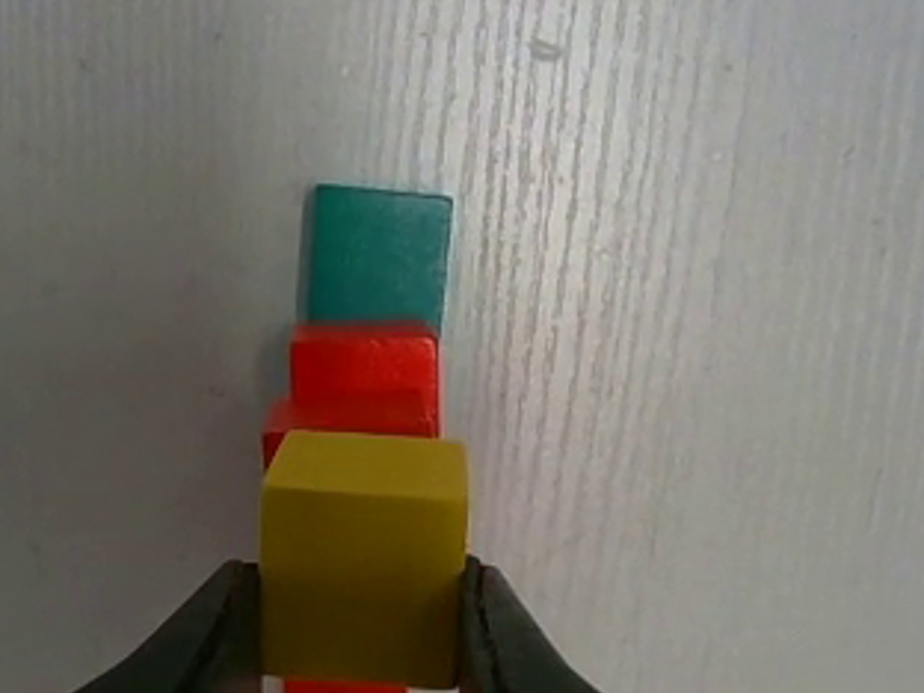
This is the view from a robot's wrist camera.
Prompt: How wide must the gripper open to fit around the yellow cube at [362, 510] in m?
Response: 0.024 m

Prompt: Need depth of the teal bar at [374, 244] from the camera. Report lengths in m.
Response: 0.214 m

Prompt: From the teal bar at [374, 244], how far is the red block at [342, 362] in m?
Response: 0.032 m

